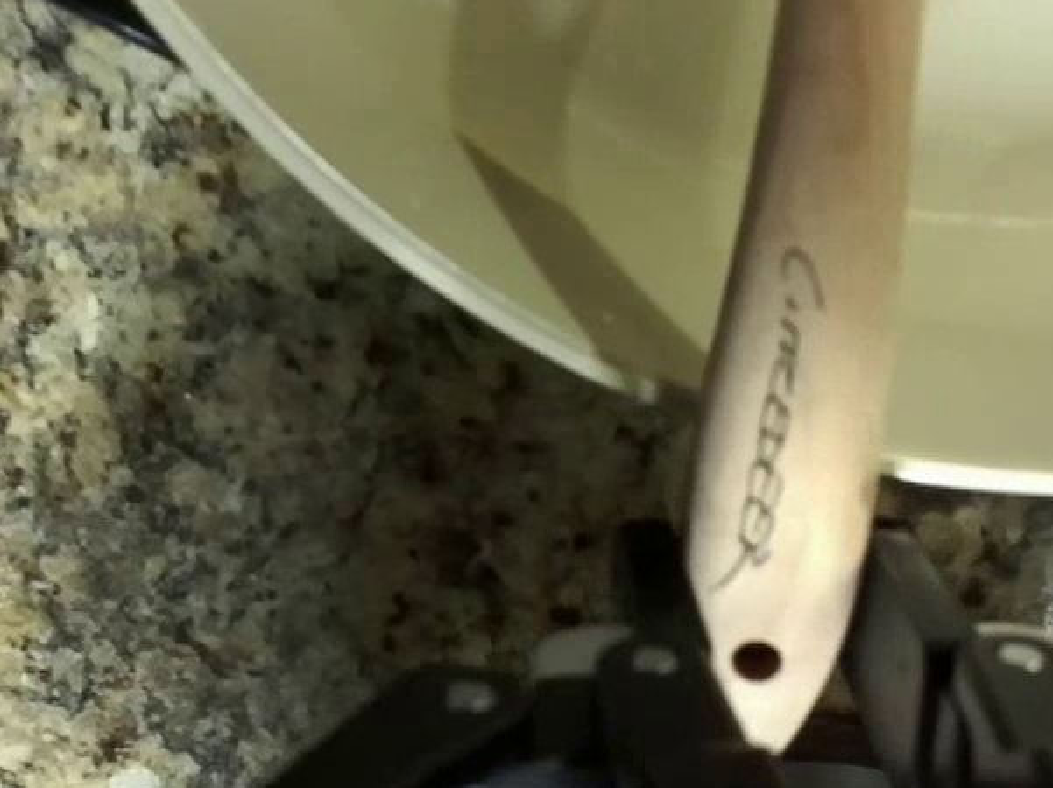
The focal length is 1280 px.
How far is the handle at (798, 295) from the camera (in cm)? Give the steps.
Physical size ≈ 1.9 cm
Opposite edges: (725, 286), (893, 308)
Size in pixels = √((893 - 725)² + (308 - 286)²) = 169 px
Distance = focal length · physical size / size in pixels = 1280 · 1.9 / 169 = 14.4 cm
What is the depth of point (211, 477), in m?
0.32
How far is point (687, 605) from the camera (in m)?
0.14
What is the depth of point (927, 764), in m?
0.14
